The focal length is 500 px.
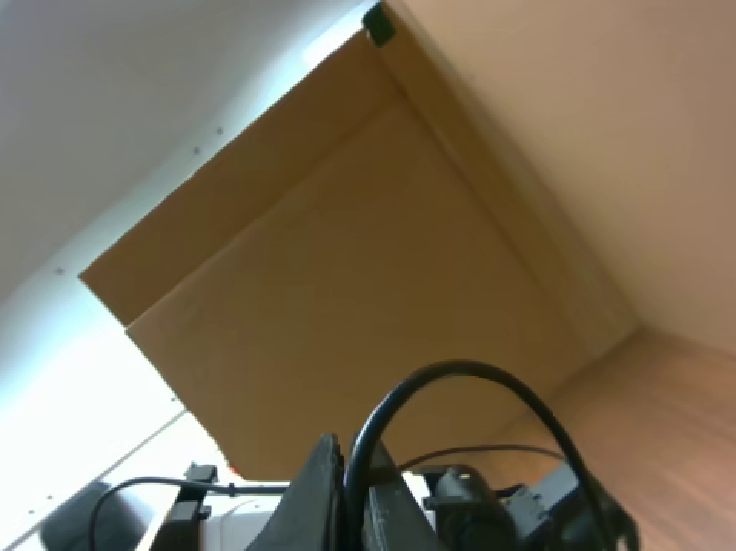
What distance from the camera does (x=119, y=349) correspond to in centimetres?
235.0

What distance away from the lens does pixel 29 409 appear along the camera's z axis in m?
2.369

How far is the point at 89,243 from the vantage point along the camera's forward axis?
227.4 cm

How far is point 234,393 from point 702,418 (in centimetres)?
75.7

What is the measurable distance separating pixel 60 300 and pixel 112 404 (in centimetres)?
56.3

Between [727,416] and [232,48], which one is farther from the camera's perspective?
[232,48]

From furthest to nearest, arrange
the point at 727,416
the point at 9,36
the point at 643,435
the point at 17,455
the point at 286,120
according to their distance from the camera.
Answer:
the point at 17,455
the point at 9,36
the point at 286,120
the point at 643,435
the point at 727,416

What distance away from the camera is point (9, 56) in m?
2.133

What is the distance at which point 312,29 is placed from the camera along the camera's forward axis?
2.184 metres

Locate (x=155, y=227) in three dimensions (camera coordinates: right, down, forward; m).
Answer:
(-0.403, -0.091, 0.931)

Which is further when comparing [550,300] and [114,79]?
[114,79]

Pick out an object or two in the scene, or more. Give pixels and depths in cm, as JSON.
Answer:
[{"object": "cardboard box", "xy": [328, 290], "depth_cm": 93.6}]

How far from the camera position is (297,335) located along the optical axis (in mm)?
943

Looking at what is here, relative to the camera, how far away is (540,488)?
42.6cm

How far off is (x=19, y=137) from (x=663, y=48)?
256.6 centimetres

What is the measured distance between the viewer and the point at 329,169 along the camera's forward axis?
0.915 metres

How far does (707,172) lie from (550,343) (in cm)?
48.3

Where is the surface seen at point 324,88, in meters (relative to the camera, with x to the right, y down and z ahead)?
(-0.078, -0.339, 0.895)
